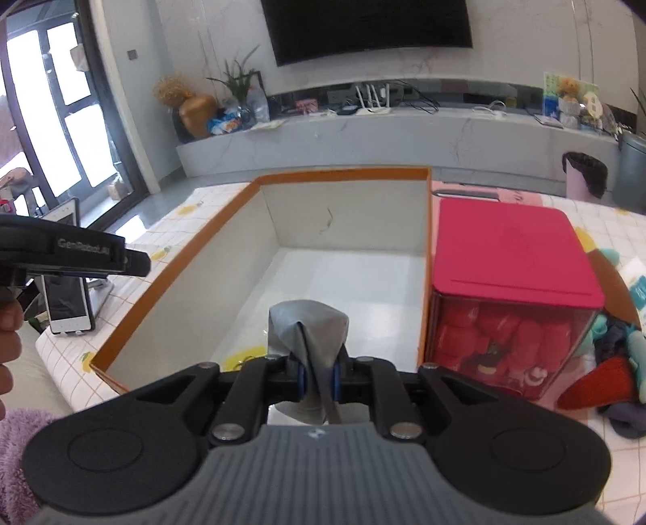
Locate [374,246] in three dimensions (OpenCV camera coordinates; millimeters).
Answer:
(69, -31, 371)

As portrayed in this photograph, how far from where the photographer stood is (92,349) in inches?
13.16

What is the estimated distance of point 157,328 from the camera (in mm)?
234

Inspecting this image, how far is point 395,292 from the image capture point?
0.316 metres

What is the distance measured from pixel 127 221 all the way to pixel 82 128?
1.602 meters

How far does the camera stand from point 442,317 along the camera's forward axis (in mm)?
184

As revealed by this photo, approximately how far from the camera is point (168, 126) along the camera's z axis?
2.141 metres

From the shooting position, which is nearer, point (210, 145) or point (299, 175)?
point (299, 175)

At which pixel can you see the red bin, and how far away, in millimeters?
[513,250], 171 millimeters

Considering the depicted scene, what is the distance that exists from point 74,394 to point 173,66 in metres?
2.627

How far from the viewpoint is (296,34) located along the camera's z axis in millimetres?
1398

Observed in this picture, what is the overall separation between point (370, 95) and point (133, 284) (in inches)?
65.50

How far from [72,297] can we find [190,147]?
2.108 meters

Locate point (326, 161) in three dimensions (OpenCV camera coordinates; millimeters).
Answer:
(48, -674, 1760)

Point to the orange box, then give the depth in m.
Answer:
(343, 174), 0.320 m

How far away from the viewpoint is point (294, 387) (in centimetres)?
10.0

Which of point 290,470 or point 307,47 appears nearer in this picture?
point 290,470

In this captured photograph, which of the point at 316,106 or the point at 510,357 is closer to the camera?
the point at 510,357

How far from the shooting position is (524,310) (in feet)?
0.508

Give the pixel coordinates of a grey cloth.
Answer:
[309, 323]
